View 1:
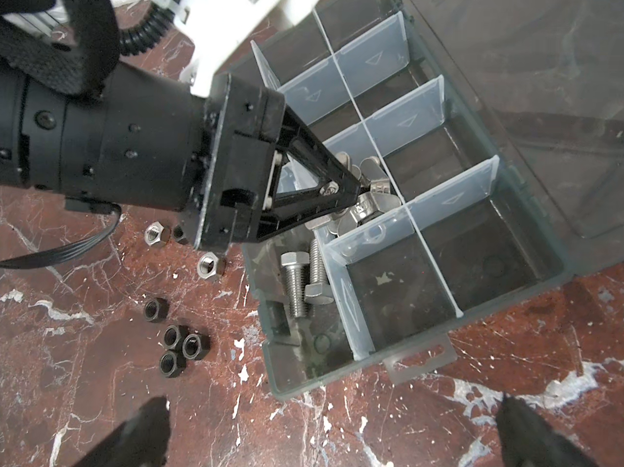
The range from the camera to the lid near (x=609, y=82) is 23.6 centimeters.
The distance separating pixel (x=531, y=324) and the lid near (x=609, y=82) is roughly 18.4 centimeters.
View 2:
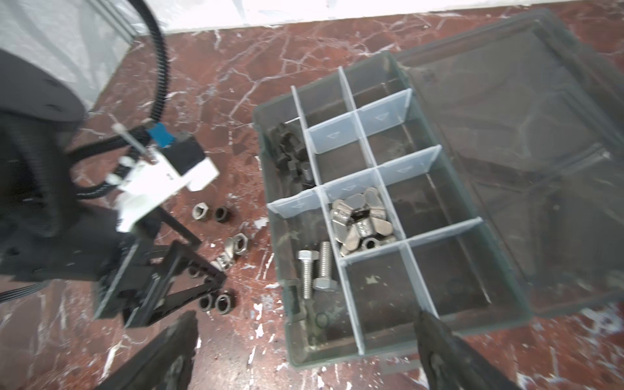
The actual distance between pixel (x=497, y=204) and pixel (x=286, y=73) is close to 35.6 centimeters.
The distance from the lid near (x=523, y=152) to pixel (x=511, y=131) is 2.7 centimeters.
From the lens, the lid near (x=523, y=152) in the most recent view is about 24.5 centimeters away.
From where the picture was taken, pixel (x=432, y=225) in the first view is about 25.7 centimeters away.
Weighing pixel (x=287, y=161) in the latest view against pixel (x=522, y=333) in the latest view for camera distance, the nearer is pixel (x=522, y=333) in the latest view.
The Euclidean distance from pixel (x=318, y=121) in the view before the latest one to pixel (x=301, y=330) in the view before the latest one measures 19.1 centimeters.
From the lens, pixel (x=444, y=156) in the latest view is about 22.0 centimeters away.
